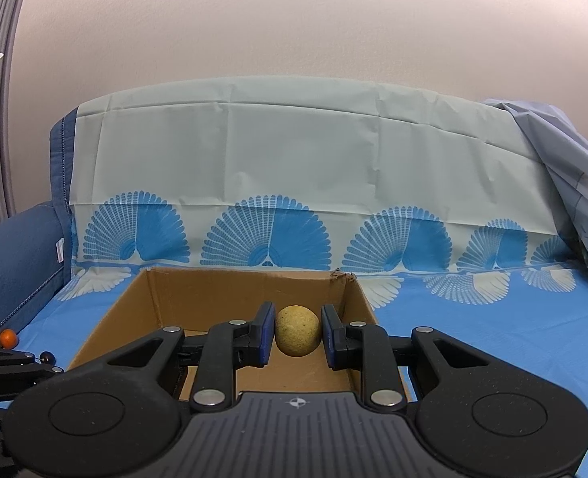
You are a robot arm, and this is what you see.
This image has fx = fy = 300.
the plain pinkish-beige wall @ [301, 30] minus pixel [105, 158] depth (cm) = 9.2
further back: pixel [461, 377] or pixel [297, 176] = pixel [297, 176]
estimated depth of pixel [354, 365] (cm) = 9.5
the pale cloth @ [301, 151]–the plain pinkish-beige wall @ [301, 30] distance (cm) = 37.6
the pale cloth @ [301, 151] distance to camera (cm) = 60.3
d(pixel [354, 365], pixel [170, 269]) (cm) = 33.8
